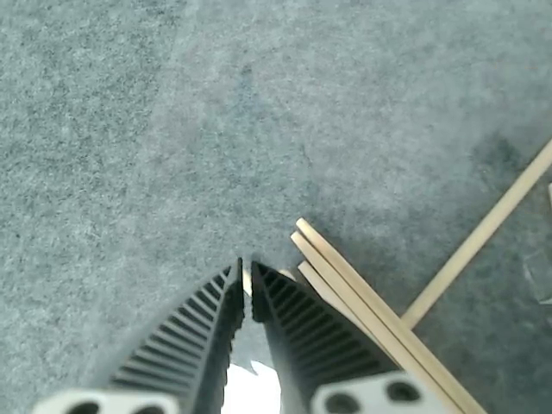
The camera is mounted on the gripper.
Let me check the distance from the surface at (374, 159) to the surface at (78, 30). [centimeters] Just the number.

15.8

does the surface at (203, 25) sit closer to the lens than the surface at (492, 398) does
Reply YES or NO.

NO.

How much farther from the viewer is the surface at (78, 30) than the surface at (374, 159) (centimeters)? Just the number.

4.0

distance the surface at (157, 310) and the surface at (492, 398)
[centimeters] Just the number.

12.8

Estimate the distance that separates the surface at (243, 83) and the surface at (312, 165). [centimeters] Just the number.

4.8

